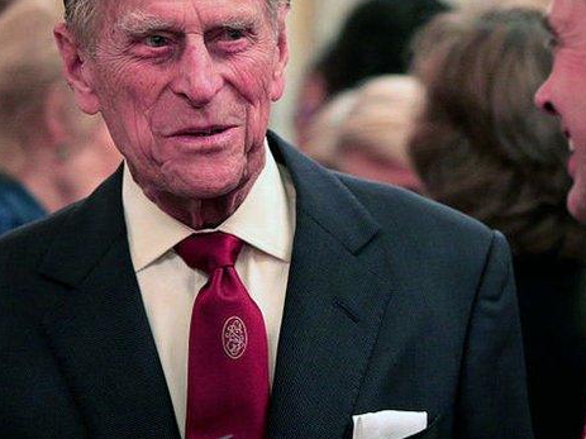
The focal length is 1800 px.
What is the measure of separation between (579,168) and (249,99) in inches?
18.2

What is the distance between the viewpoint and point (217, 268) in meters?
2.34

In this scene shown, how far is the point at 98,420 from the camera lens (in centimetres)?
232

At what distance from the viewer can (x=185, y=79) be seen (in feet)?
7.65

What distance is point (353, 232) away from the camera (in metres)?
2.43

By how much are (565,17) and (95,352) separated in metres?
0.77

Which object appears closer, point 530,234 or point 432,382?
point 432,382

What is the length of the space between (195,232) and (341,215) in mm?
205

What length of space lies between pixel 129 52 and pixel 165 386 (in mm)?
441

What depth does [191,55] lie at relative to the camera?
2.33 m

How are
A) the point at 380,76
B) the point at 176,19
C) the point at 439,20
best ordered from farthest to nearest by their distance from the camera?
the point at 380,76, the point at 439,20, the point at 176,19

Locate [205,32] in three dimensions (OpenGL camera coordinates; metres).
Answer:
(-0.11, 0.24, -2.34)

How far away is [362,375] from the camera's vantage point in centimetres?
234

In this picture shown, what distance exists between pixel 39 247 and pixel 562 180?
3.59ft

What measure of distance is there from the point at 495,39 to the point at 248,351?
4.17 feet

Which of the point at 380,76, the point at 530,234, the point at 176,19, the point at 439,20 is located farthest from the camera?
the point at 380,76

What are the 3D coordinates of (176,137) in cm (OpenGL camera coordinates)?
(-15, 11, -234)

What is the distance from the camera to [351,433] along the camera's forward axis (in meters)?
2.31

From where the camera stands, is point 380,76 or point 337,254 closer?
point 337,254

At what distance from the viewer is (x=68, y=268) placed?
2413mm

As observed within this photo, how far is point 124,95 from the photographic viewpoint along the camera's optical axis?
93.6 inches

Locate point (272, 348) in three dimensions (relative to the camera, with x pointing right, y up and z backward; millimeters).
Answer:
(-27, -169, -2358)

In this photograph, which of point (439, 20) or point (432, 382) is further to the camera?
point (439, 20)
